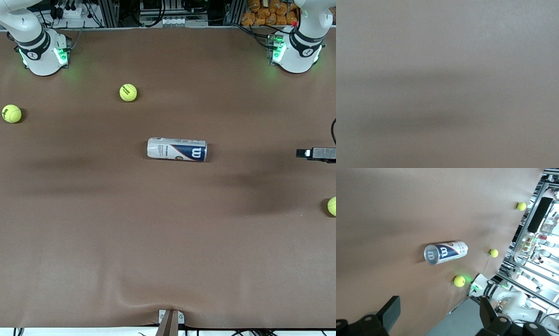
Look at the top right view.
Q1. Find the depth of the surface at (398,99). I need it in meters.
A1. 0.584 m

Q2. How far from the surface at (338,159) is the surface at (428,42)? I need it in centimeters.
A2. 37.1 cm

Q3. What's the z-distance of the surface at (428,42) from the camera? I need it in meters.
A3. 0.554 m

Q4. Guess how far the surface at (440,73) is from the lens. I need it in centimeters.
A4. 56.3 cm

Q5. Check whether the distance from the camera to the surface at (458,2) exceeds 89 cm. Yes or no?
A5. no

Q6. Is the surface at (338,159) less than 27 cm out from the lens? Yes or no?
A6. no

